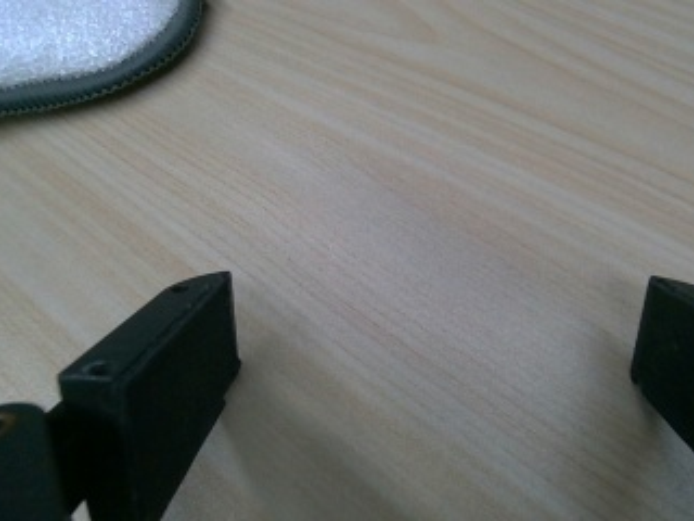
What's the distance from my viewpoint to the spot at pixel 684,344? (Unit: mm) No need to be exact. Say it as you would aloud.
seventy millimetres
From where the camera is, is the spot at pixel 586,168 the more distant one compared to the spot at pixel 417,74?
no
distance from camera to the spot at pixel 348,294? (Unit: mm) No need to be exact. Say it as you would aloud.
one hundred ten millimetres
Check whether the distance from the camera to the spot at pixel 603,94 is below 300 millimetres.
yes
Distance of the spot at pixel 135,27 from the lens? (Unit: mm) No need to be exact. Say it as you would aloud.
one hundred fifty-five millimetres
